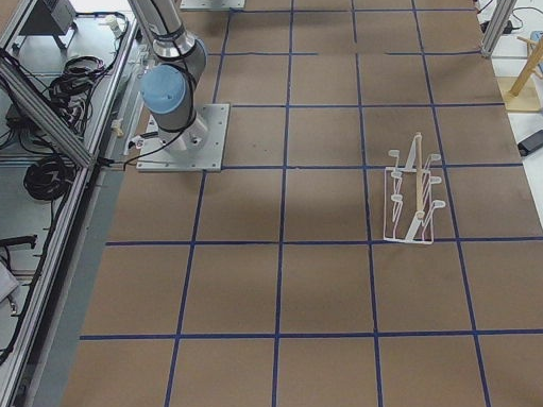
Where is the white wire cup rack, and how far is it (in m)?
(406, 209), 1.103 m
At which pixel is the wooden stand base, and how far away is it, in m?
(522, 91), 1.393 m
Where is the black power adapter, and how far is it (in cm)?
(542, 137), 130.1 cm
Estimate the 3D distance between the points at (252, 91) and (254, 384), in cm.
89.2
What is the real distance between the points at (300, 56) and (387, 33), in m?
0.350
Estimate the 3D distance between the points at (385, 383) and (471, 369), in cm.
20.3
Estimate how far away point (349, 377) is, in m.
0.898
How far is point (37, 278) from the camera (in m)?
1.688
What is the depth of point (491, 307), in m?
0.974
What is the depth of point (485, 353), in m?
0.922
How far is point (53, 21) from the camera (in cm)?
220.6
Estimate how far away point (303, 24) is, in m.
1.500
